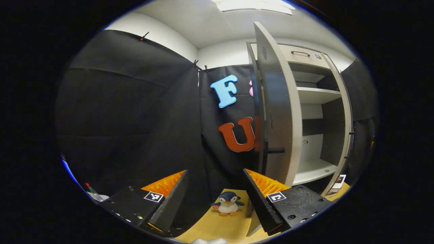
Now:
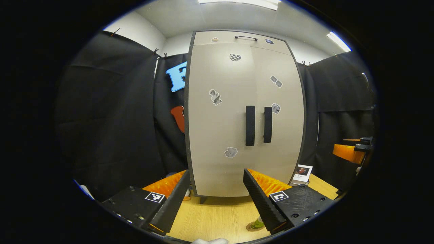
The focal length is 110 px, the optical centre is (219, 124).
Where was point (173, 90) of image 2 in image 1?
[220, 106]
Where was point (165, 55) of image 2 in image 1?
[206, 67]
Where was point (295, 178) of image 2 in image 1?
[333, 186]
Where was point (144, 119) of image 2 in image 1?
[191, 136]
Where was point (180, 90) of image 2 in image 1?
[229, 106]
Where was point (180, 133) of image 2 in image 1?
[228, 151]
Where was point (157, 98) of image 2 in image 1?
[203, 114]
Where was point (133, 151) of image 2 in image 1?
[178, 169]
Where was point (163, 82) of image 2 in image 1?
[208, 97]
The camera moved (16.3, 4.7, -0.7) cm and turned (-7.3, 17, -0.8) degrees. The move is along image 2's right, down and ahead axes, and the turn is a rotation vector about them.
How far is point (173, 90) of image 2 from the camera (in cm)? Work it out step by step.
Match in image 1: (220, 106)
Lens distortion: too large to triangulate
Depth by eye ≈ 91.9 cm
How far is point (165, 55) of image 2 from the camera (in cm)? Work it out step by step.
Match in image 1: (206, 67)
Lens distortion: too large to triangulate
Depth by eye ≈ 82.6 cm
